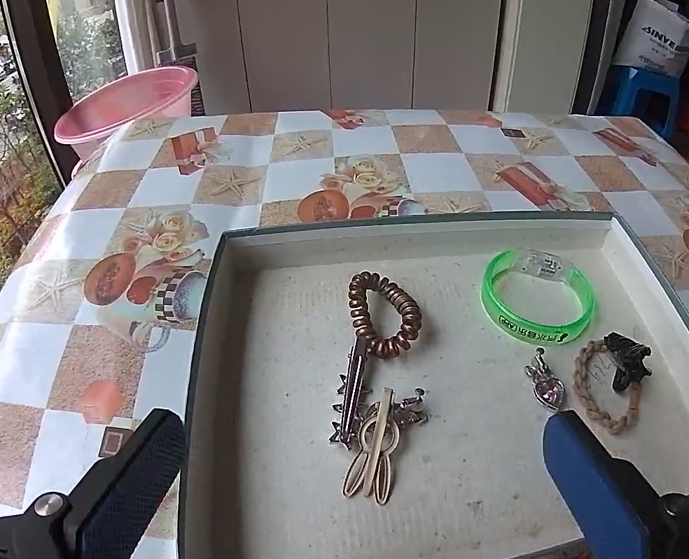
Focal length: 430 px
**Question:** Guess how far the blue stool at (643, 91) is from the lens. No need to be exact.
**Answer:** Somewhere near 125cm.

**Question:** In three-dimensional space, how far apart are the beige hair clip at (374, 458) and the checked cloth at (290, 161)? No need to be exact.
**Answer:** It comes to 30cm.

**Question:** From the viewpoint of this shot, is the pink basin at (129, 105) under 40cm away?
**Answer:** no

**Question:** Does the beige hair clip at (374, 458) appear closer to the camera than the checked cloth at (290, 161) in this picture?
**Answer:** yes

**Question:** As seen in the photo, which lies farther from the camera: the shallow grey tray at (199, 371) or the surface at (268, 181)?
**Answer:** It would be the surface at (268, 181).

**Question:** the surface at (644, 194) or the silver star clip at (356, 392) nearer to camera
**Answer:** The nearer one is the silver star clip at (356, 392).

